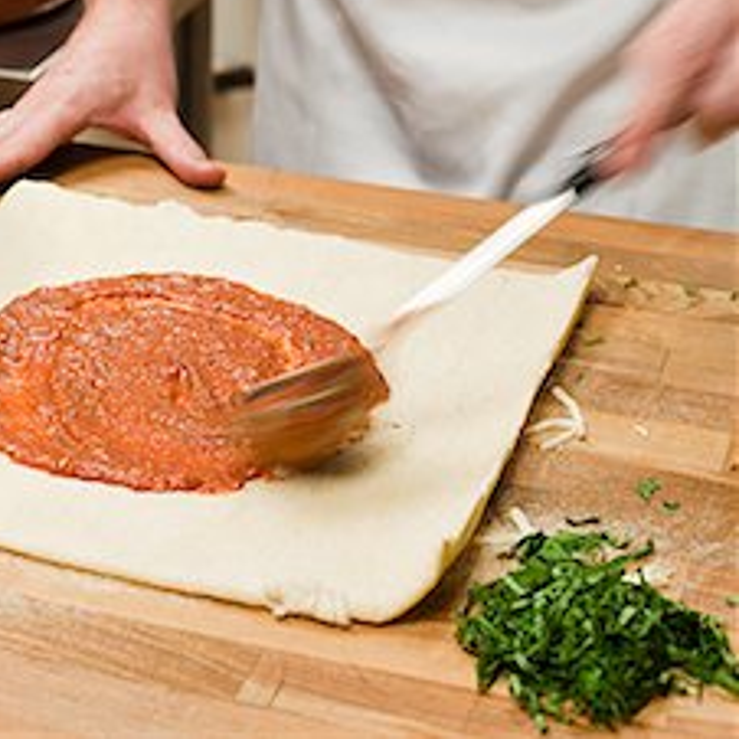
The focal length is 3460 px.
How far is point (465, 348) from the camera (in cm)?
221.4
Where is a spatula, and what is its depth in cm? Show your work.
Pixel: (344, 380)
Opposite edges: (256, 456), (603, 155)
Span in the image = sqrt((603 - 256)**2 + (456 - 155)**2) = 459 px
Actual span ~ 27.2 cm
Depth = focal length * actual span / span in the image = 3460 * 27.2 / 459 = 205.0 cm
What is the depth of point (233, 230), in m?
2.364
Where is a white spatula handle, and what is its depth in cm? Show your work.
Pixel: (482, 259)
Opposite edges: (380, 335), (573, 188)
Span in the image = sqrt((573 - 380)**2 + (335 - 188)**2) = 243 px
Actual span ~ 14.8 cm
Depth = focal length * actual span / span in the image = 3460 * 14.8 / 243 = 210.7 cm
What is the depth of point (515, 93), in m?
2.555
